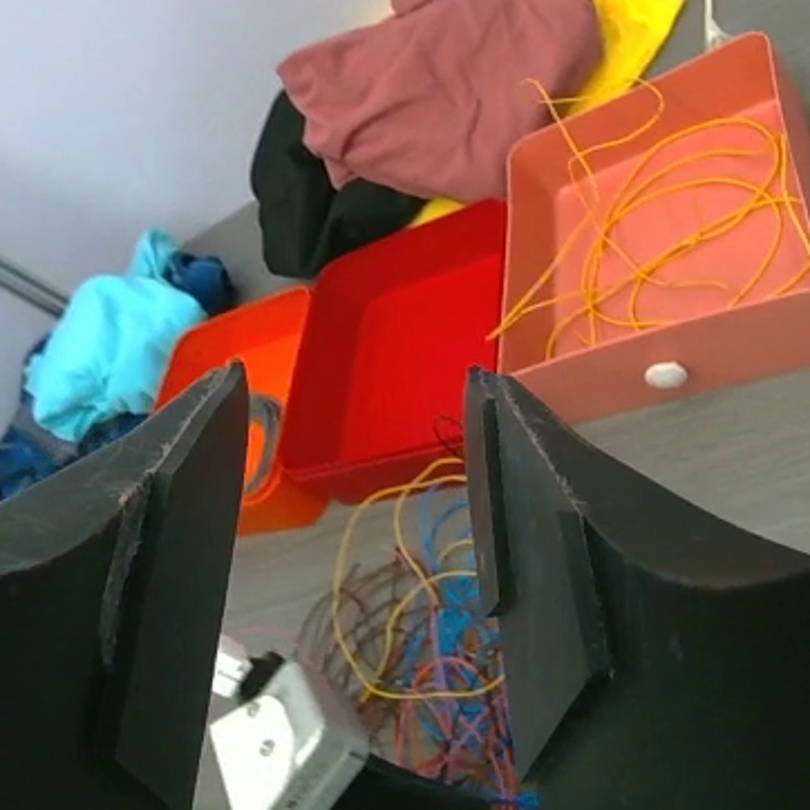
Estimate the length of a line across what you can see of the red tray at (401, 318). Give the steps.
True size ≈ 20.1 cm
Edges: (365, 495), (427, 224)
Size in pixels = √((427 - 365)² + (495 - 224)²) = 278 px
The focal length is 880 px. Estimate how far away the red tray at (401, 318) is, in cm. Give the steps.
Distance from the camera = focal length × true size / size in pixels = 880 × 20.1 / 278 = 63.6 cm
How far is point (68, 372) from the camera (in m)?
0.829
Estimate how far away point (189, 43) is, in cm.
82.1
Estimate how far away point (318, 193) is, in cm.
75.2
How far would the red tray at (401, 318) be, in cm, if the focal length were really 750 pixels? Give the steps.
Distance from the camera = focal length × true size / size in pixels = 750 × 20.1 / 278 = 54.2 cm
